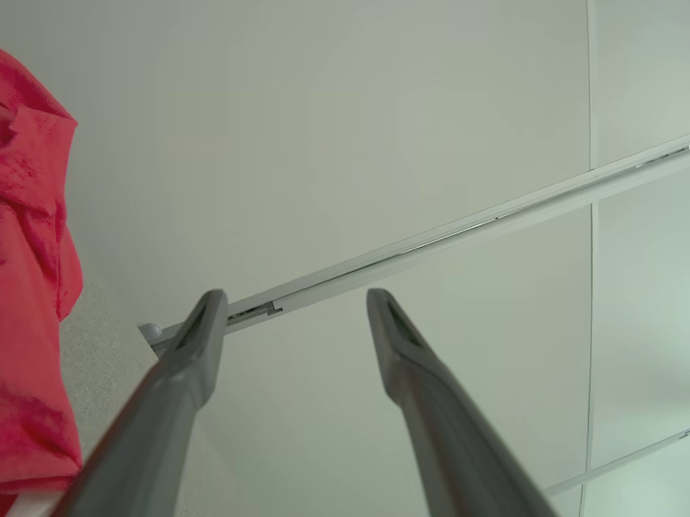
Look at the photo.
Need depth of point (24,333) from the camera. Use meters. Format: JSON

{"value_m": 0.116}

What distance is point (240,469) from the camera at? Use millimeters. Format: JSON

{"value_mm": 899}

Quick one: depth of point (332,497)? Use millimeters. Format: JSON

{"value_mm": 1016}

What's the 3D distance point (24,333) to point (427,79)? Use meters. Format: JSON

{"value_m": 0.720}

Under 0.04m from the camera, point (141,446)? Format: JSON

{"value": false}

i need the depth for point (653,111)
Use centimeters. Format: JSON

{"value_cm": 79.5}

